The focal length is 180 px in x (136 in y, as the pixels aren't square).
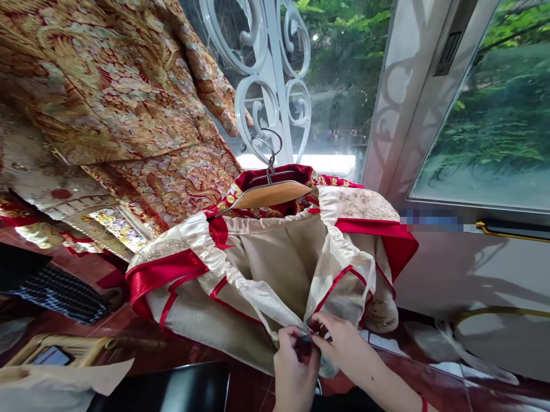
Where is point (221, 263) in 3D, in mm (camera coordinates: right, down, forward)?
(-68, 99, 244)

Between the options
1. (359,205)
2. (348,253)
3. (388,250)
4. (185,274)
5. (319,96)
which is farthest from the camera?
(319,96)

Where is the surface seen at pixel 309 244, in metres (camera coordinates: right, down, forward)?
(0.077, 0.115, 0.404)

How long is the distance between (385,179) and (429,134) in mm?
190

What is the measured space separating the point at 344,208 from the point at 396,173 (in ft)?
1.203

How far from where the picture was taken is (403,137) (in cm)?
45.9

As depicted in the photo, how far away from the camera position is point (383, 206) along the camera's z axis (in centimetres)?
32.3

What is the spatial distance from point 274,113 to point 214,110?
357mm

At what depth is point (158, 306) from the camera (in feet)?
0.884

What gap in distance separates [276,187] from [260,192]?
0.082 feet

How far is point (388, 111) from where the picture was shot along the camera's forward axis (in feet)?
1.416

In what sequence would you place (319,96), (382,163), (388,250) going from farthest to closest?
(382,163), (319,96), (388,250)

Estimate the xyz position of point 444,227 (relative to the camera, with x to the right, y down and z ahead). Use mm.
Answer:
(580, 97, 595)

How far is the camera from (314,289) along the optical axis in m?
0.326

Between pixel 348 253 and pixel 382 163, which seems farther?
pixel 382 163

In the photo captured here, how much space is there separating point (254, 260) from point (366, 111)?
55.6cm

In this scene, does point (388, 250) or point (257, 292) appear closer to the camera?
point (257, 292)

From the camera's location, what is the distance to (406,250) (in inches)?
15.12

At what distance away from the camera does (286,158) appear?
0.337 m

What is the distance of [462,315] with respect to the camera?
86.9cm

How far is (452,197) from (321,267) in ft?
1.897

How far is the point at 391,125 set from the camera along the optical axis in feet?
1.481

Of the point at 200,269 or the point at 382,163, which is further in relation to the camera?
the point at 382,163
